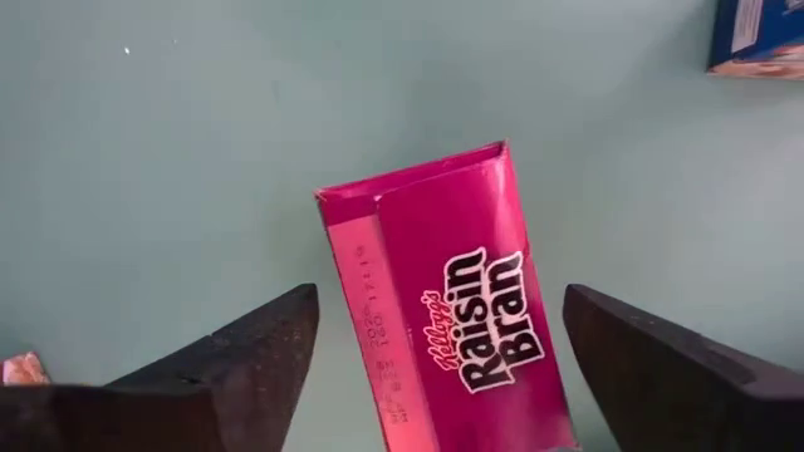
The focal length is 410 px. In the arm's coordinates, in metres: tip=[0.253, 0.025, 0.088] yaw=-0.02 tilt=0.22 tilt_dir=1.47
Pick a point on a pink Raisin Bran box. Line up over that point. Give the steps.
Pink Raisin Bran box: pixel (446, 315)
Spot straight below the gripper: (443, 300)
Offset right in the image ~ -0.002 m
Offset up in the image ~ 0.004 m
Image right, in the arm's axes = (cos(yaw), sin(yaw)) = (cos(-0.02), sin(-0.02)) = (1.000, -0.020)
Image up, in the arm's axes = (-sin(yaw), cos(yaw)) = (0.020, 1.000)
Move = offset right * image right + offset up * image up = -0.002 * (1.000, -0.020) + 0.004 * (0.020, 1.000) = (-0.002, 0.004) m
Target = tip + move = (0.253, 0.025) + (-0.002, 0.004) = (0.251, 0.029) m
Distance to move = sqrt((-0.002)**2 + 0.004**2) = 0.004 m
Lined up before the move (within 0.02 m)? 0.004 < 0.02, so yes
